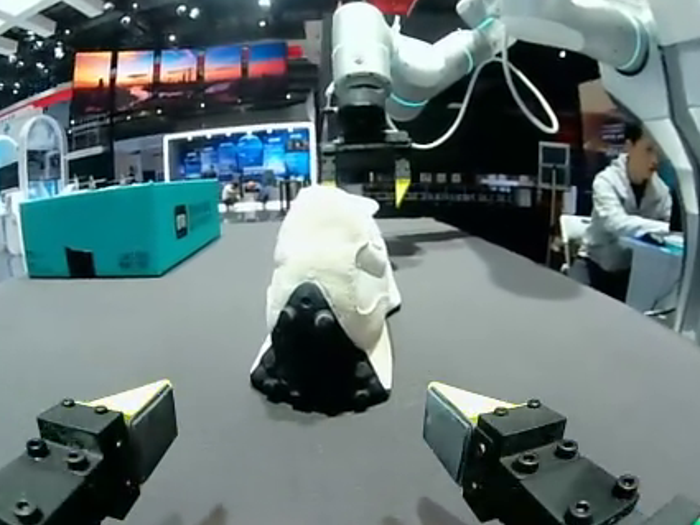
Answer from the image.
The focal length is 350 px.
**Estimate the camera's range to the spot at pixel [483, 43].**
Approx. 66.9 cm

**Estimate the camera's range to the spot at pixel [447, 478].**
Approx. 13.8 cm

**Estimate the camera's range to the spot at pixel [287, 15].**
Approx. 448.7 cm

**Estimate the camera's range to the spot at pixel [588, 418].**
Approx. 16.3 cm

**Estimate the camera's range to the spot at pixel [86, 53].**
Approx. 380.2 cm

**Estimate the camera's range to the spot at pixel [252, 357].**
Approx. 25.5 cm

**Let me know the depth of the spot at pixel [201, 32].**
Approx. 432.6 cm

